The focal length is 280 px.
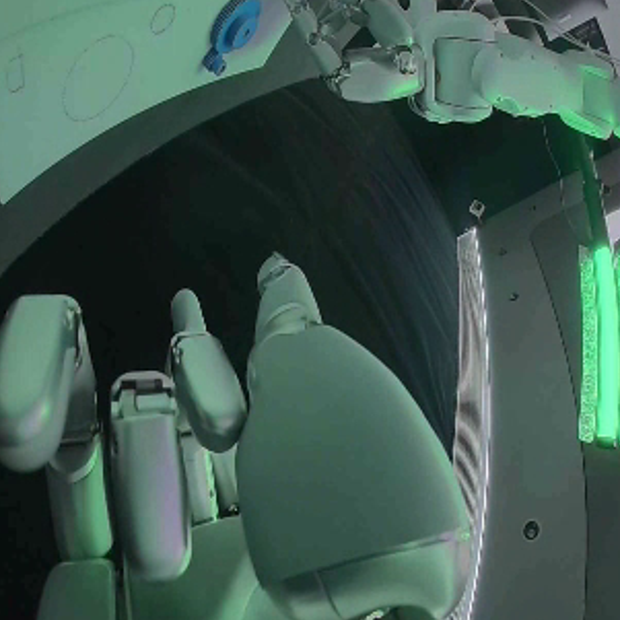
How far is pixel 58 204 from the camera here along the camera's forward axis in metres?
0.175

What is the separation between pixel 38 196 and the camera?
0.154 meters

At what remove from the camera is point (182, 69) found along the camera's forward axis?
222mm

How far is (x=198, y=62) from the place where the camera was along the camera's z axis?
235mm

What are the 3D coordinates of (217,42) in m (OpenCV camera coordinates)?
(-0.081, -0.217, 0.220)

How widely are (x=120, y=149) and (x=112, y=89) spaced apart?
79 millimetres

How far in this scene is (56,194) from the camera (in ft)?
0.563

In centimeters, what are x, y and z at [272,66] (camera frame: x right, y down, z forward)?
(-5.5, -36.7, 44.9)

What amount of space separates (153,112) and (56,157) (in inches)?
4.91

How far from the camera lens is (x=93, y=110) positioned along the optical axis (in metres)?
0.156

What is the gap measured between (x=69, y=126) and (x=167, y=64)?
10.2cm

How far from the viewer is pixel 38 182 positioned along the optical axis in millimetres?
151

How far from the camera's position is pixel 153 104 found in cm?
22.5

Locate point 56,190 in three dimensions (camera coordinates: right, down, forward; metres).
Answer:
(-0.217, -0.094, 0.171)

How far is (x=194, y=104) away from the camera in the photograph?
0.313 metres
